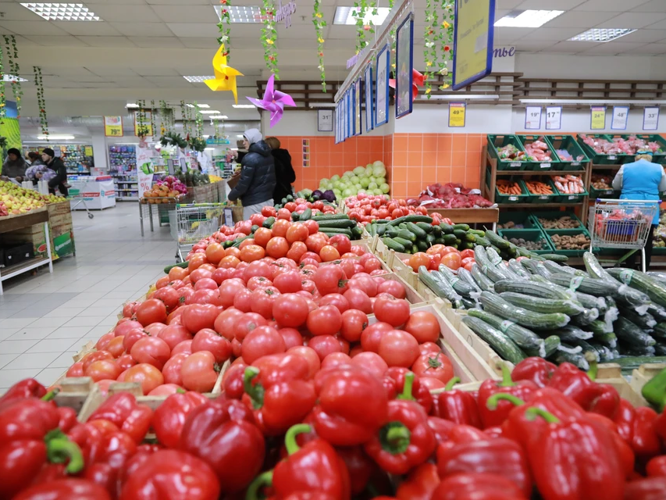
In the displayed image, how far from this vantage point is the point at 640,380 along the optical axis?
1.30m

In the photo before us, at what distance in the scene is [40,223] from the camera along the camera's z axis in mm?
7042

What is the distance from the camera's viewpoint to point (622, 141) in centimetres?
755

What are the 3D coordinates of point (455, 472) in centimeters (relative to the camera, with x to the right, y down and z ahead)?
(22, 40, 80)

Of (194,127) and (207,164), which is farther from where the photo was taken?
(194,127)

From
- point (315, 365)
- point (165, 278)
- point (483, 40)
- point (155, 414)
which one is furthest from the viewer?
point (165, 278)

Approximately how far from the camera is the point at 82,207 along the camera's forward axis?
683 inches

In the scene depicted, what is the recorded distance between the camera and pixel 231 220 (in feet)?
22.0

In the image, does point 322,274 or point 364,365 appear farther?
point 322,274

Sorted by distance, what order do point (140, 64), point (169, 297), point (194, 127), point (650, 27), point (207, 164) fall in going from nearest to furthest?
point (169, 297), point (650, 27), point (140, 64), point (207, 164), point (194, 127)

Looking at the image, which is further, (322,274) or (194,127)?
(194,127)

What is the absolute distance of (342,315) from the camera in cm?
190

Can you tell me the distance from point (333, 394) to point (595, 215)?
6.13 m

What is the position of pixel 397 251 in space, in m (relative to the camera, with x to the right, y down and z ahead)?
(0.51, 0.01, 3.52)

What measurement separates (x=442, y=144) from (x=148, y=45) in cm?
592

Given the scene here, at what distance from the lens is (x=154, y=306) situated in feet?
7.37

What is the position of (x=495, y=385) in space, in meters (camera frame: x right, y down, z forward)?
(0.41, 0.34, 1.11)

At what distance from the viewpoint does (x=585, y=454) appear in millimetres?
743

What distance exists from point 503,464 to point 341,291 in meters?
1.49

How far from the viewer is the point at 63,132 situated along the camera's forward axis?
78.1 feet

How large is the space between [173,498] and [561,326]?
1492 millimetres

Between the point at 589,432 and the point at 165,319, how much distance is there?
2055mm

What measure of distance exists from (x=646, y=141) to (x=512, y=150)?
2.46 metres
